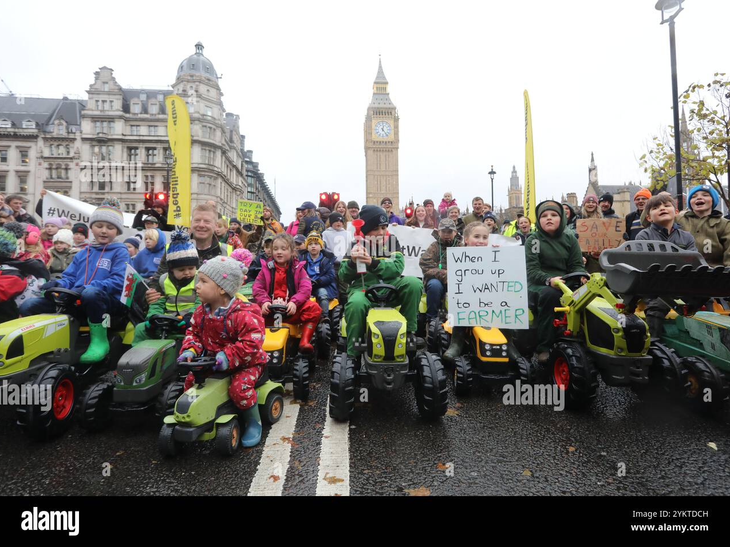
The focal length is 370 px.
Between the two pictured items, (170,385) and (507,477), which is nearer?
(507,477)

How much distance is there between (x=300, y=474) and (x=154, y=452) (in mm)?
1154

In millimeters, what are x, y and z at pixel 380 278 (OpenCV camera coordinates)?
(161, 52, 3873)

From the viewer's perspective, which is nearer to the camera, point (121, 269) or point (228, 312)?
point (228, 312)

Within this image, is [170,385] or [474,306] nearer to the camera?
[170,385]

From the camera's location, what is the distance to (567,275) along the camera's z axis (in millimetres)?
3934

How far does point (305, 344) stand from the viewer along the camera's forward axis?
4101mm

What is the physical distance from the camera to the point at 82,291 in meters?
3.38

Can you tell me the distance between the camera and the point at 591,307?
3475mm

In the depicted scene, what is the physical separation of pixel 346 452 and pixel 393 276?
1762 mm

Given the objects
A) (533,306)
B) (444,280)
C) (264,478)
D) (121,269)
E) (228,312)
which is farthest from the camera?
(444,280)

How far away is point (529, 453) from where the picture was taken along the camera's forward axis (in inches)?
105

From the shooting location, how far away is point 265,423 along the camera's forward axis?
3.11m

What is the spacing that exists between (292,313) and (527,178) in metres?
6.02

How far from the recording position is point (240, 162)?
7654 cm

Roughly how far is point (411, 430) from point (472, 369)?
110 centimetres

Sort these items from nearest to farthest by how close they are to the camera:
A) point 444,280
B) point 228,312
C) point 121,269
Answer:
point 228,312 < point 121,269 < point 444,280

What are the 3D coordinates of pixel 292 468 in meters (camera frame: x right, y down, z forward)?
(-0.49, 1.30, 2.47)

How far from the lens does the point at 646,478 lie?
2333mm

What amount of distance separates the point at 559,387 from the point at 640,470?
1080mm

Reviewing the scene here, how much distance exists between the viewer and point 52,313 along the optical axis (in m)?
3.44

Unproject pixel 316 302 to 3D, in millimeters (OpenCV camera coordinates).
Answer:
(-626, 384, 4808)
